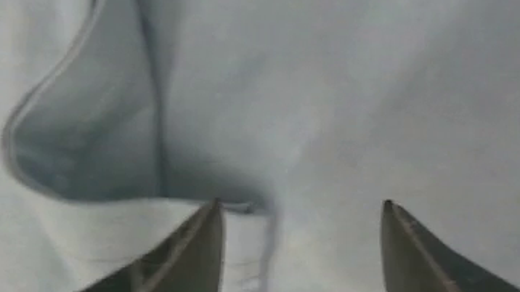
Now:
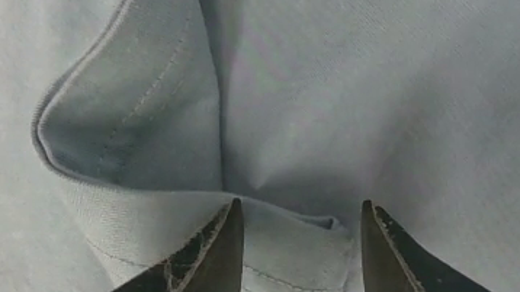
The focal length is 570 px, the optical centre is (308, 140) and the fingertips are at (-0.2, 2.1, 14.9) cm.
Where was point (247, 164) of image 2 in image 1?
[182, 160]
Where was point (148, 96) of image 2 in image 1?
[100, 106]
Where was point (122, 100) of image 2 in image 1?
[78, 110]
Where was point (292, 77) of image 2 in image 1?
[224, 89]
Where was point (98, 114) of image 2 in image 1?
[58, 121]
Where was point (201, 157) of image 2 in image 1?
[141, 155]
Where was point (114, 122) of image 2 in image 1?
[70, 128]
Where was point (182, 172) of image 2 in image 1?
[126, 168]
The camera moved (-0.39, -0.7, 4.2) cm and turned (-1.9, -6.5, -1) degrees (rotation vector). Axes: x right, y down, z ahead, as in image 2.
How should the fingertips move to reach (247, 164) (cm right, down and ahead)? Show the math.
Same point in image 1: (182, 160)
Lens distortion: small
Without the rotation = (182, 160) rotated by (1.9, 6.5, 1) degrees = (248, 139)
Disparity in y = 139 - 164 = -25 px
Pixels from centre = 139 - 140 = -1 px
Depth = (focal length * move down - pixels from centre * move ahead) / disparity = (570 * (-0.7) - (-1) * 4.2) / (-25) = (-399 - (-4.2)) / (-25) = -394.8 / (-25) = 15.8 cm
Right of the camera = (x - centre x) * depth / focal length = (247 - 308) * 15.8 / 570 = -1.7 cm
Down from the camera = (y - centre y) * depth / focal length = (164 - 140) * 15.8 / 570 = 0.7 cm
Offset = (right, down, depth) - fingertips = (-1.7, 0.7, 15.8) - (-0.2, 2.1, 14.9) = (-1.5, -1.4, 0.9) cm
Between the fingers? no
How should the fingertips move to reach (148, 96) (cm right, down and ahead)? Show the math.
Same point in image 1: (100, 106)
Lens distortion: small
Without the rotation = (100, 106) rotated by (1.9, 6.5, 1) degrees = (171, 85)
Disparity in x = 171 - 148 = 23 px
Pixels from centre = 171 - 308 = -137 px
Depth = (focal length * move right - pixels from centre * move ahead) / disparity = (570 * (-0.39) - (-137) * 4.2) / 23 = (-222.3 - (-575.4)) / 23 = 353.1 / 23 = 15.4 cm
Right of the camera = (x - centre x) * depth / focal length = (148 - 308) * 15.4 / 570 = -4.3 cm
Down from the camera = (y - centre y) * depth / focal length = (96 - 140) * 15.4 / 570 = -1.2 cm
Offset = (right, down, depth) - fingertips = (-4.3, -1.2, 15.4) - (-0.2, 2.1, 14.9) = (-4.1, -3.3, 0.5) cm
Between the fingers? no
